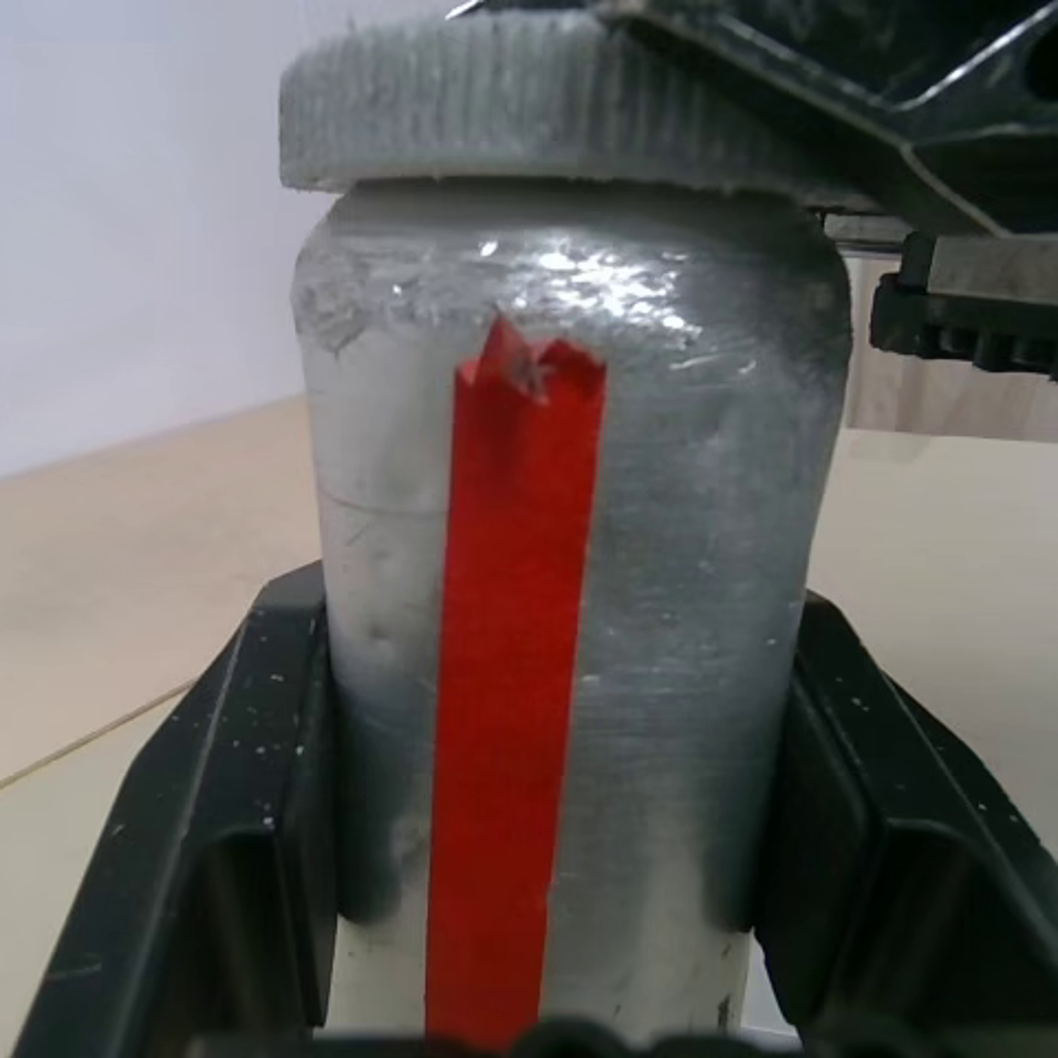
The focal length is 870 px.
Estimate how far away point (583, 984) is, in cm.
7.0
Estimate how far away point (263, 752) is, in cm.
6.3
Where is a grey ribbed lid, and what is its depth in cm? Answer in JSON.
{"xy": [483, 93], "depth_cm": 5.5}
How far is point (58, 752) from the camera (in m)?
0.293
